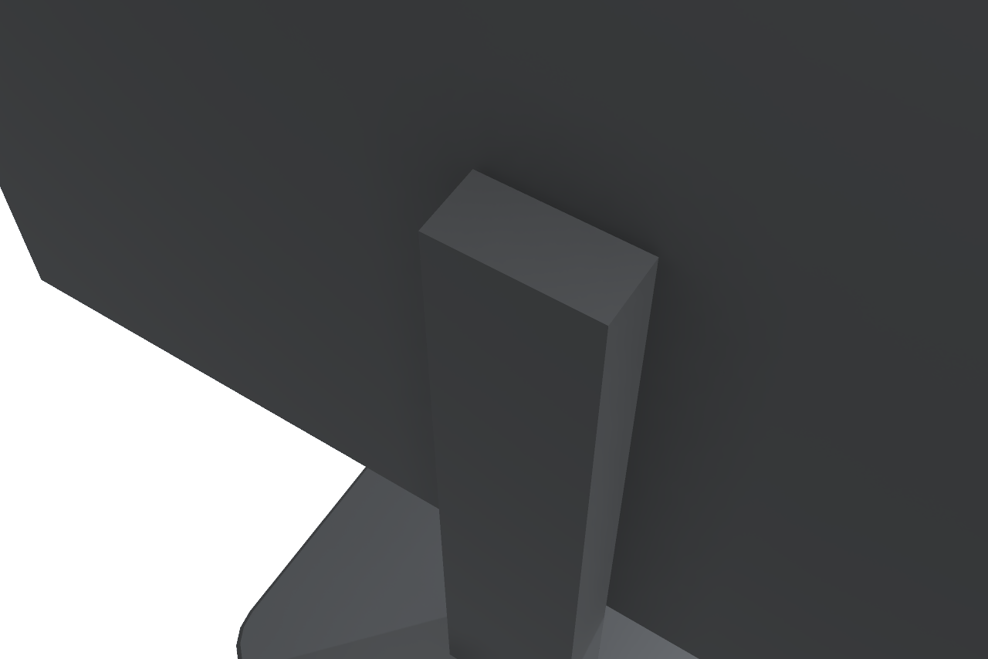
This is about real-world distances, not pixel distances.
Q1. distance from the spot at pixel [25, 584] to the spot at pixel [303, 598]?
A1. 12.4 cm.

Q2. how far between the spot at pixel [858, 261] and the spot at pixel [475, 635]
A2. 27.7 cm.

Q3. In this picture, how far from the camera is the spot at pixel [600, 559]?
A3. 44.9 cm.

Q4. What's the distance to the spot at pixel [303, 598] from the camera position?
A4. 57.3 cm.

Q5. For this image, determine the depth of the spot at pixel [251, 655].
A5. 55.8 cm.

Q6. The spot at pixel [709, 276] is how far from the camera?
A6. 33.1 cm.

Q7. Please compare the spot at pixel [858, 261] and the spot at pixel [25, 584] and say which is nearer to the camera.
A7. The spot at pixel [858, 261].

